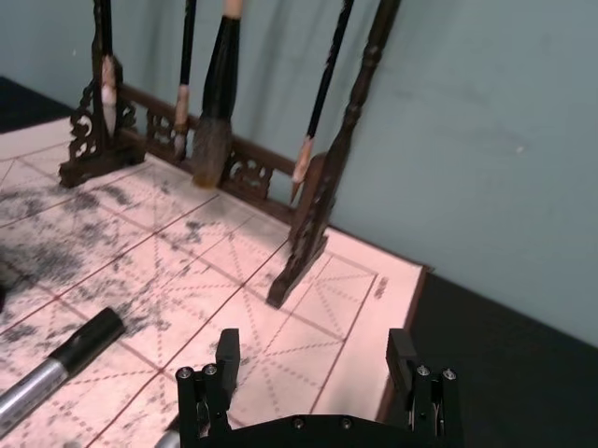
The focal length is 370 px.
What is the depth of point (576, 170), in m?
0.324
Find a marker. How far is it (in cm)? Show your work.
Pixel: (55, 370)
Edge pixels: (45, 360), (64, 382)
Apparent size = √((64 - 45)² + (382 - 360)²) = 29 px
Actual size ≈ 1.7 cm
Distance = focal length × actual size / apparent size = 370 × 1.7 / 29 = 21.7 cm
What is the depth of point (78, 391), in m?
0.222
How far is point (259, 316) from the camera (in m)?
0.301
